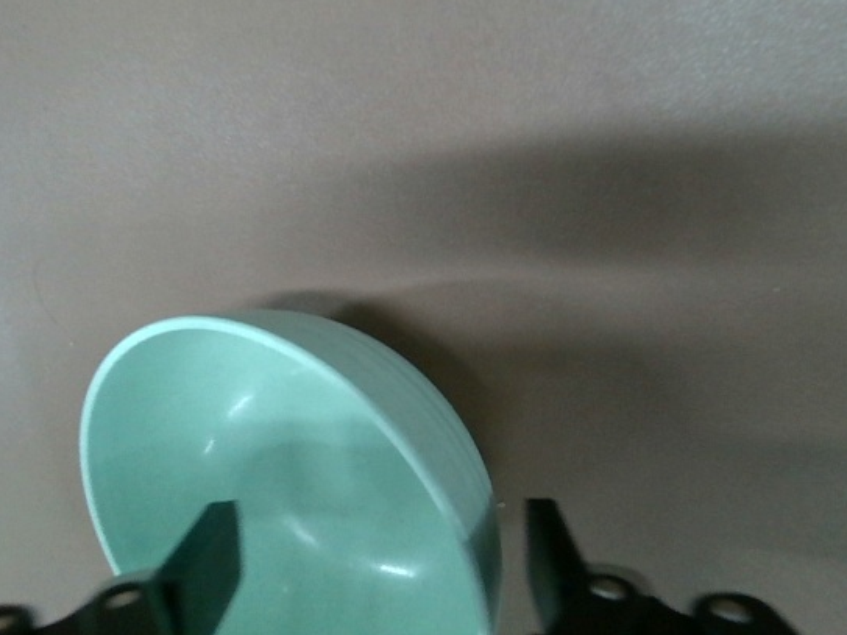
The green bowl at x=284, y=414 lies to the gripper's left.
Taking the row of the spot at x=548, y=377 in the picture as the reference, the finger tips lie below it.
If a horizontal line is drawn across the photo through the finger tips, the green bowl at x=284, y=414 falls above it.
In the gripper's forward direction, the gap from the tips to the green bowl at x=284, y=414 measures 0.051 m.
